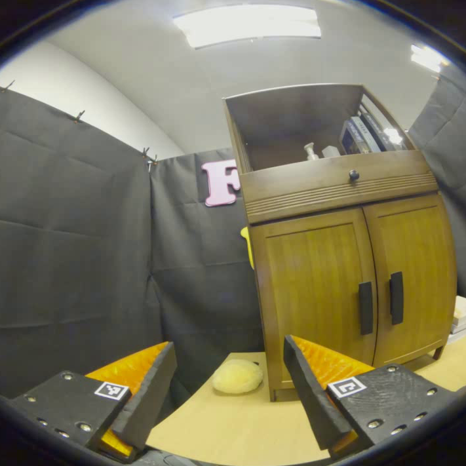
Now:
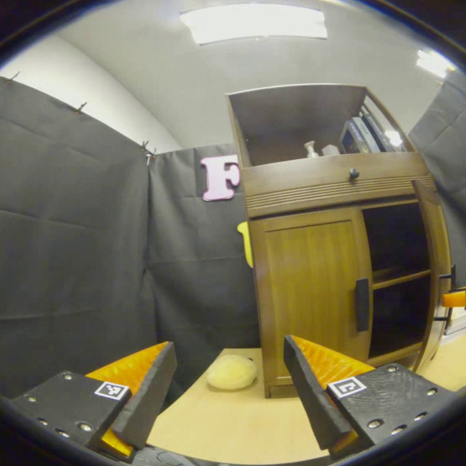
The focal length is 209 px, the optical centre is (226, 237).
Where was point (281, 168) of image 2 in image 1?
[280, 172]
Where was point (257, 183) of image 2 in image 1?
[257, 189]
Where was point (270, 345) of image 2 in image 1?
[274, 348]
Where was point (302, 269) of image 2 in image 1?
[303, 273]
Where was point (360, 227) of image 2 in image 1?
[361, 230]
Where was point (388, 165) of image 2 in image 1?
[388, 165]
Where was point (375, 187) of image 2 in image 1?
[377, 188]
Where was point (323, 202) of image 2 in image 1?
[322, 205]
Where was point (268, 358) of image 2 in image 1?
[272, 361]
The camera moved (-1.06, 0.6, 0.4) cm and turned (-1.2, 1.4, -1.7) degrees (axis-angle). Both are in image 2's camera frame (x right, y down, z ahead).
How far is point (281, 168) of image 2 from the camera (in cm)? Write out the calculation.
Same point in image 1: (280, 172)
Lens distortion: too large to triangulate
Depth: about 42.5 cm
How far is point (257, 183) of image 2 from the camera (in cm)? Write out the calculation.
Same point in image 1: (257, 189)
Lens distortion: too large to triangulate
Depth: about 43.0 cm
